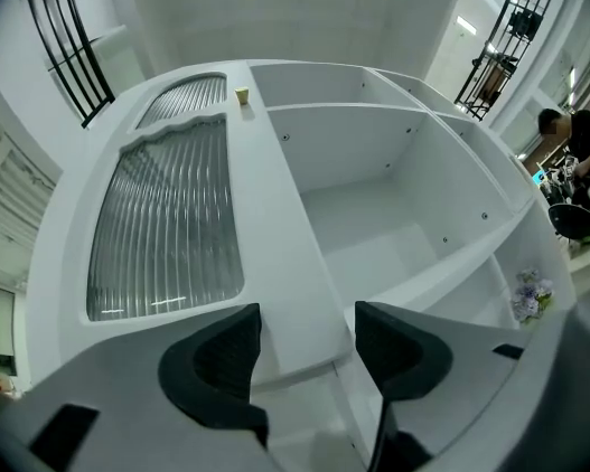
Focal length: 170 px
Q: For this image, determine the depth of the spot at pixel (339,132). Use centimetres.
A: The spot at pixel (339,132) sits about 31 centimetres away.
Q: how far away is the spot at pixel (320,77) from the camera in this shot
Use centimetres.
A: Approximately 43 centimetres.
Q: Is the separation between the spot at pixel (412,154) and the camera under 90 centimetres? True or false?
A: True
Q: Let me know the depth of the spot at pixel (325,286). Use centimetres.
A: I'd say 11 centimetres.
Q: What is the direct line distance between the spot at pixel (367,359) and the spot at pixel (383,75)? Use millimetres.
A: Somewhere around 806 millimetres.
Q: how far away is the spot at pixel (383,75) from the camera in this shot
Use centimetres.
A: That's 42 centimetres.
